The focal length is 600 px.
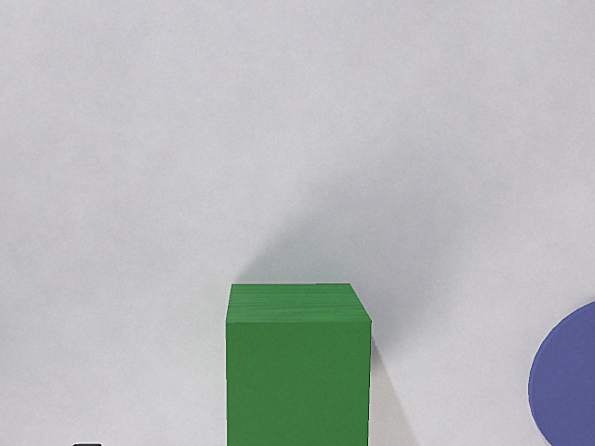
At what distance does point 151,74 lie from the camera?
0.888ft

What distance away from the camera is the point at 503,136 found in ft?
0.937

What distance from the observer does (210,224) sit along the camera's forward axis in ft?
0.929

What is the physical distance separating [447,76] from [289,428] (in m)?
0.170

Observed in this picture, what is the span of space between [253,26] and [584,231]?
0.601 ft

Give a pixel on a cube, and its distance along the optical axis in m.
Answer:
(297, 365), 0.237 m

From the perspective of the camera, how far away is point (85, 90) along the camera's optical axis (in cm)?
27.0

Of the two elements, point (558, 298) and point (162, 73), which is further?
point (558, 298)

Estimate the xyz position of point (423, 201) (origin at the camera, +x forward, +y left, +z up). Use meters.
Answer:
(0.288, -0.059, 0.010)

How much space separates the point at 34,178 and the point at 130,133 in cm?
5.0

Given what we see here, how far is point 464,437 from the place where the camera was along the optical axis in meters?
0.309

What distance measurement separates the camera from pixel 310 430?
24.2 centimetres

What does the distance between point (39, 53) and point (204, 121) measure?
0.260ft

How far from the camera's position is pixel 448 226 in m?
0.291

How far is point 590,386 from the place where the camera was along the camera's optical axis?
0.998ft

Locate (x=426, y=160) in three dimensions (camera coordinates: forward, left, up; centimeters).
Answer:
(28.5, -6.0, 2.9)
